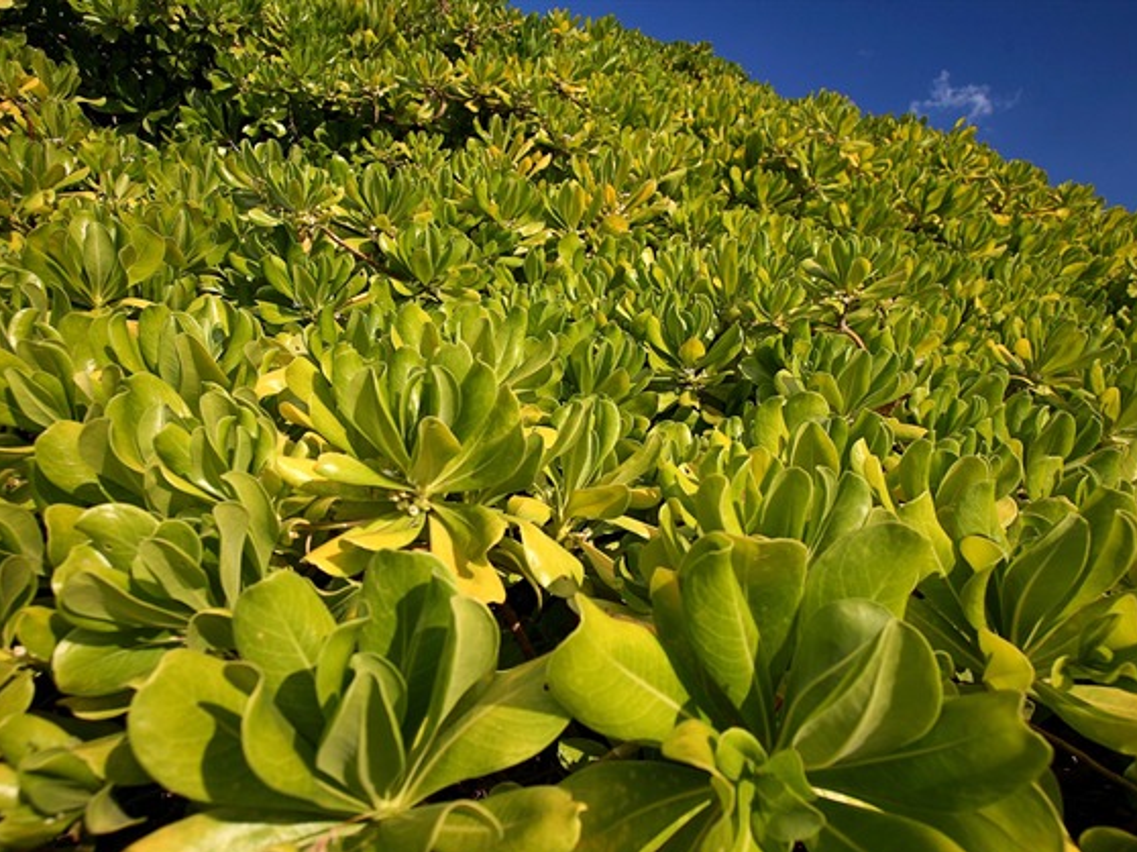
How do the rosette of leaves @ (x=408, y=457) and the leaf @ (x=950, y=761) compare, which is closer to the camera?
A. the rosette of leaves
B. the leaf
B
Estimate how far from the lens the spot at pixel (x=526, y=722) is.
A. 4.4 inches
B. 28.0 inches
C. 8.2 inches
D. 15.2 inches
D
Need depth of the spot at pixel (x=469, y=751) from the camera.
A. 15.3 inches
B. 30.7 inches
A
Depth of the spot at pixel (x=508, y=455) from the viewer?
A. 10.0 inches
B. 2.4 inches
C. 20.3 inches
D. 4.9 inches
C
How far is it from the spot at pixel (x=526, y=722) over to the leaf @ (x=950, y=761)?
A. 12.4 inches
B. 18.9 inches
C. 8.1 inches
C
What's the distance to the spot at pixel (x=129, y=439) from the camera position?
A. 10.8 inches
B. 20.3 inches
B
